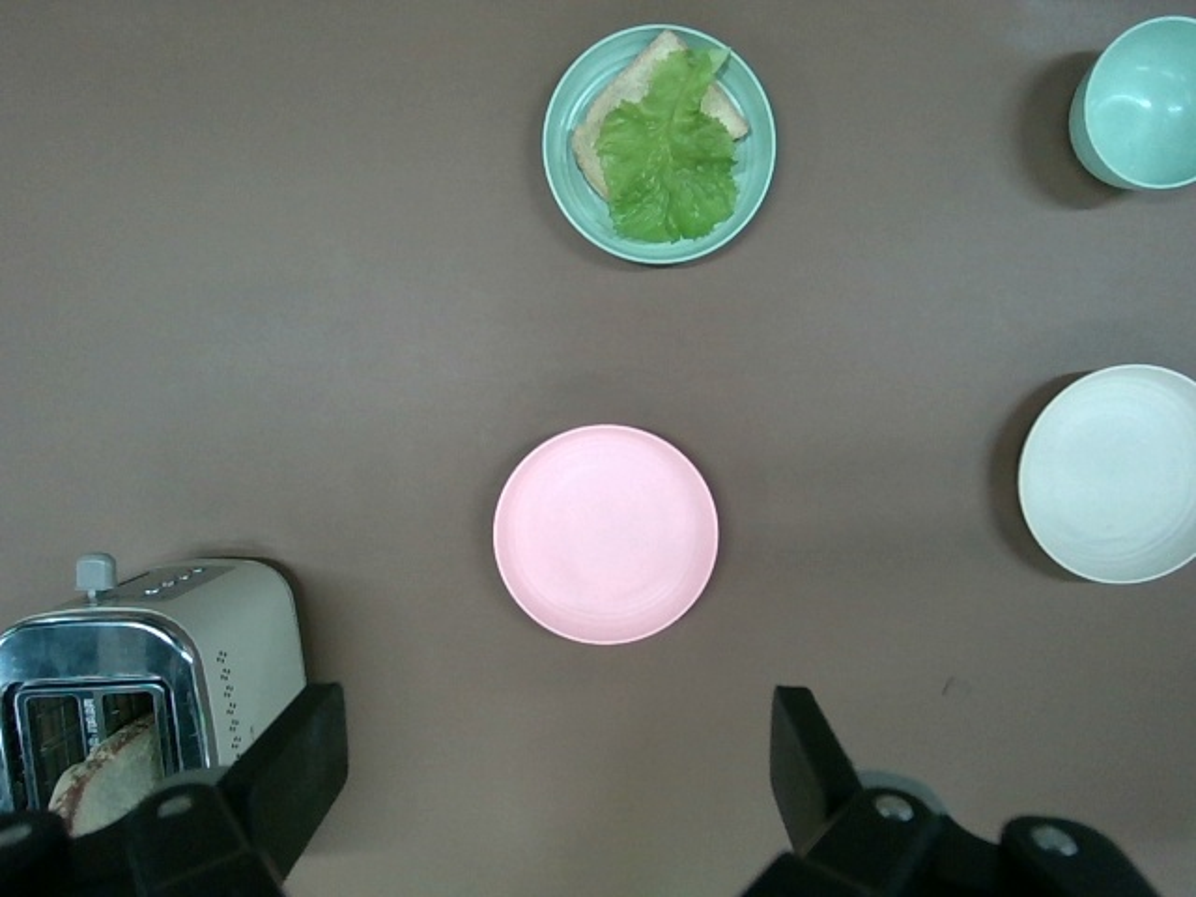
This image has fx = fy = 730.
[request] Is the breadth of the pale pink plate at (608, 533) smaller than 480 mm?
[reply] Yes.
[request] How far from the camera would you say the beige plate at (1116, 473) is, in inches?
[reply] About 26.1 in.
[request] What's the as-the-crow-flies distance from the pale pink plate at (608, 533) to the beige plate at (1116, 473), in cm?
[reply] About 47.2 cm.
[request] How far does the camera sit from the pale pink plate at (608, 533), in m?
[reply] About 0.664 m.
